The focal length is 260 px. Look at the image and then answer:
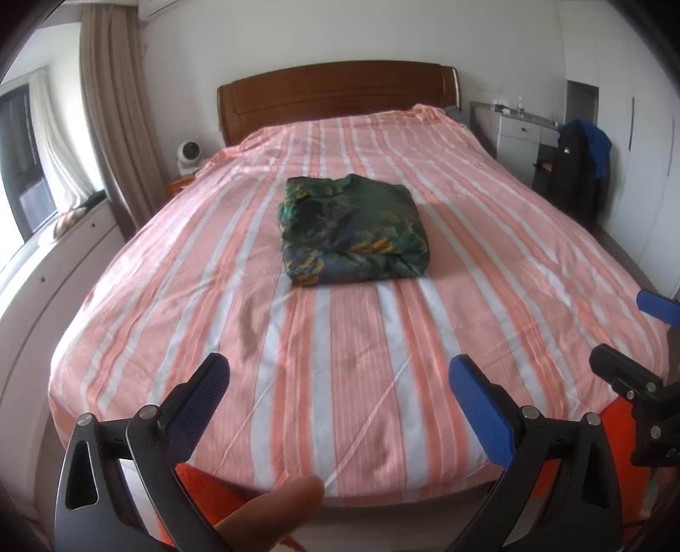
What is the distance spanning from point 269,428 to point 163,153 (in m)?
2.470

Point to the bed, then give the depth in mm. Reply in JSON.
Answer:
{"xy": [340, 374], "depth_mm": 352}

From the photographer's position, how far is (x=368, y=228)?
0.439 m

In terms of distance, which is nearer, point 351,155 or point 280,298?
point 280,298

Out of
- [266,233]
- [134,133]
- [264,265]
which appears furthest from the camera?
[134,133]

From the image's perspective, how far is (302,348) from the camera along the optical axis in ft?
1.275

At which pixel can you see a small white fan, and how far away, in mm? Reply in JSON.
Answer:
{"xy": [188, 155], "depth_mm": 1678}

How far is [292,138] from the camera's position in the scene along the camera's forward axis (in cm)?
140.4

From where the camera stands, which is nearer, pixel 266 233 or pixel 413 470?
pixel 413 470

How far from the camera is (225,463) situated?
9.81 inches

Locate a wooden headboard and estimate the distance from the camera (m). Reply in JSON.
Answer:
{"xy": [336, 96], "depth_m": 1.508}

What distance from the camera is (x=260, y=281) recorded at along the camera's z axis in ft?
1.671

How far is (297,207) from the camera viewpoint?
439 mm

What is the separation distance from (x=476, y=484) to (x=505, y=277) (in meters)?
0.397

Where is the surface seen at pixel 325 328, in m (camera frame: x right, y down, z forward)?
(-0.019, 0.075, 0.415)

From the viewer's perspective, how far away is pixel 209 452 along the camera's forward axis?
10.05 inches

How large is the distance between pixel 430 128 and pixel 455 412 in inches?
68.34

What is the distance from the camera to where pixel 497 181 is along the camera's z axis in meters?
0.830

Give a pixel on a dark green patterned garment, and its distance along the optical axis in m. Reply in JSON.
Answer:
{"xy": [353, 232], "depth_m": 0.436}

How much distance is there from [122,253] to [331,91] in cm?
162.8

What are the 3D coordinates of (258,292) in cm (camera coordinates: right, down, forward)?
(-15.1, 2.1, 48.2)
